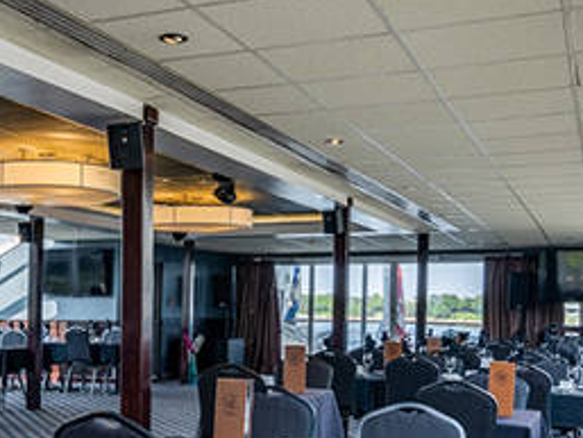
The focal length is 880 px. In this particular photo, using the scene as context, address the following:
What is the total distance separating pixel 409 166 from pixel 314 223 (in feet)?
21.0

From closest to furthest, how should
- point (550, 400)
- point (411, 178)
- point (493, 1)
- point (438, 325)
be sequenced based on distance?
point (493, 1), point (550, 400), point (411, 178), point (438, 325)

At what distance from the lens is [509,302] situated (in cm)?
2156

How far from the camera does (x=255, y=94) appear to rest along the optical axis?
6.12 meters

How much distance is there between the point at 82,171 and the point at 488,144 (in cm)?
358

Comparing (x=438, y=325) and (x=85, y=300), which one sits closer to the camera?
(x=85, y=300)

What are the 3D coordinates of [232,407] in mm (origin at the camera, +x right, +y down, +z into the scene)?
(-253, 794, 3671)

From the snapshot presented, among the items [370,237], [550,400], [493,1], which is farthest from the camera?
[370,237]

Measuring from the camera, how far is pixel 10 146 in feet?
28.9

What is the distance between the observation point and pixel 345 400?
9.49 meters

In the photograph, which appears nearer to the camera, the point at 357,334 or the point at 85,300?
the point at 85,300

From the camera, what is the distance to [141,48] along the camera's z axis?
196 inches

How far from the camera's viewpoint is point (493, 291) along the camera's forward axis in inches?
876

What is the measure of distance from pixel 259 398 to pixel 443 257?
57.7ft

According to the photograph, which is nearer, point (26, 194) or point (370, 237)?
point (26, 194)

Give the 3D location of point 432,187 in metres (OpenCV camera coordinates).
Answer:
(1.55, -0.33, 10.73)

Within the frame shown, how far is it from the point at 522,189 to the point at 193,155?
470 centimetres

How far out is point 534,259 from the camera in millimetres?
21793

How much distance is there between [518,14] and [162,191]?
336 inches

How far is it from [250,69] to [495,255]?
17379 mm

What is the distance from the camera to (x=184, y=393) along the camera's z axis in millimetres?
15384

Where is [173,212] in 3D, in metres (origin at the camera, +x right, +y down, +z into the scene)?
(-1.63, -0.08, 11.95)

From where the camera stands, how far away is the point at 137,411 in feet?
20.3
